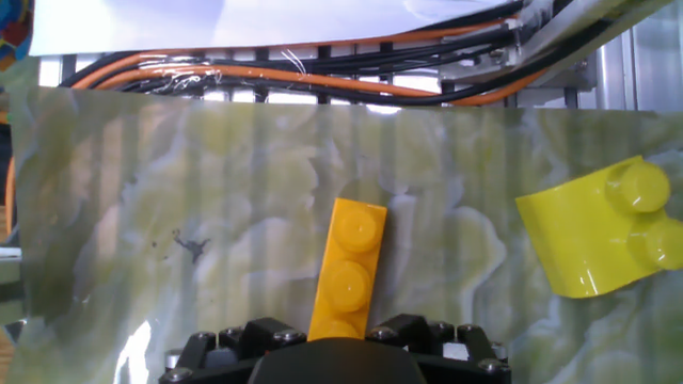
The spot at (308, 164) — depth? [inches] around 11.8 in
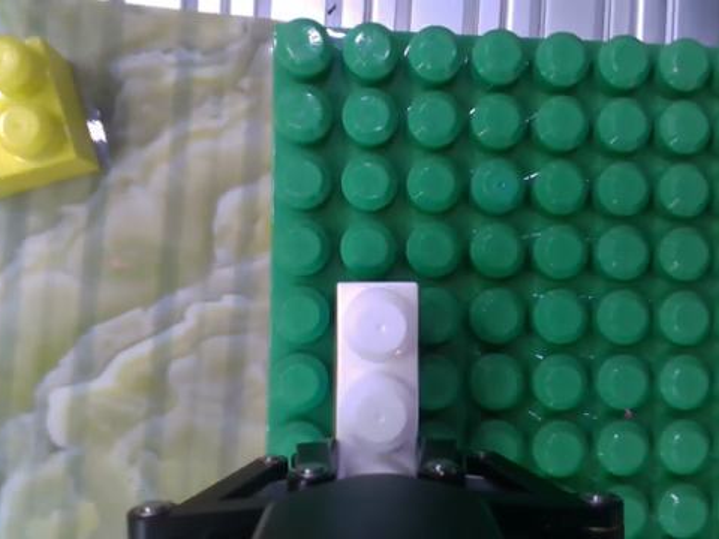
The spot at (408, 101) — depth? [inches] around 9.4 in
